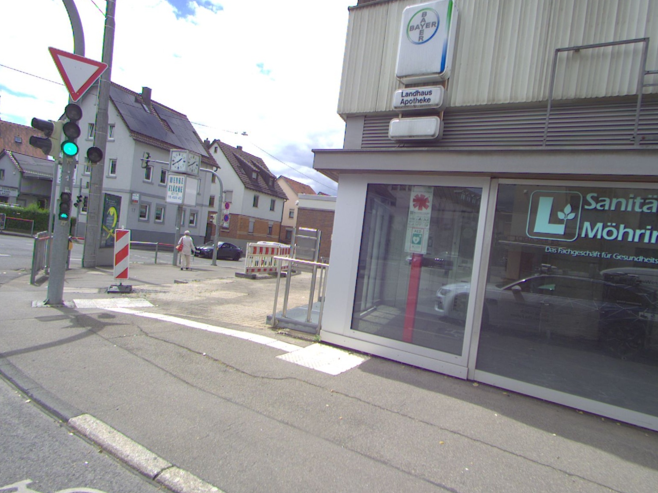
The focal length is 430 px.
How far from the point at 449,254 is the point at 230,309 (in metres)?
4.62

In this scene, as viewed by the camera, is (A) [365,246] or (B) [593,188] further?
(A) [365,246]

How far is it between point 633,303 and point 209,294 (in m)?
12.8

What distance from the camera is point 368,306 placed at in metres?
11.4

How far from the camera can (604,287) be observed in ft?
26.0

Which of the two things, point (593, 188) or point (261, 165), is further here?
point (261, 165)

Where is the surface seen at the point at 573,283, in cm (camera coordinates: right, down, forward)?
(477, 68, 809)

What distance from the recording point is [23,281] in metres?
10.3

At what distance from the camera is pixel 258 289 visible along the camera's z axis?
1181cm

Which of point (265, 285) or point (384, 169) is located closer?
point (384, 169)

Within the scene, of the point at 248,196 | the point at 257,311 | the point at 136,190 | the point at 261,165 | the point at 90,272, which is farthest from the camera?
the point at 261,165

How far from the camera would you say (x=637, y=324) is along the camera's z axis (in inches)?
497

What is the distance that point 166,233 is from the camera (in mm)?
38550

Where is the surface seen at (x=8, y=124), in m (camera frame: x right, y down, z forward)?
(-45.48, -16.61, 63.41)

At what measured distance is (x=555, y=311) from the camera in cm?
818

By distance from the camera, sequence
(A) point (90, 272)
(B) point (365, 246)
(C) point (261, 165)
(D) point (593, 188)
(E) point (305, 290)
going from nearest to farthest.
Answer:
(D) point (593, 188)
(B) point (365, 246)
(E) point (305, 290)
(A) point (90, 272)
(C) point (261, 165)

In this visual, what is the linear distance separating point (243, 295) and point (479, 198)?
22.2ft

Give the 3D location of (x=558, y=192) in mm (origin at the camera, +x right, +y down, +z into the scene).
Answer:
(2440, -551, 4425)

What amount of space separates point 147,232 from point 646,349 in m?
35.9

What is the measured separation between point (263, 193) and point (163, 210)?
14.7 meters

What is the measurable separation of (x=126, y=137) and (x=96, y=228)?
2326cm

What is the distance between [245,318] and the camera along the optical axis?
7.45 metres

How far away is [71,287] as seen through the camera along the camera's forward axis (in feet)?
31.6
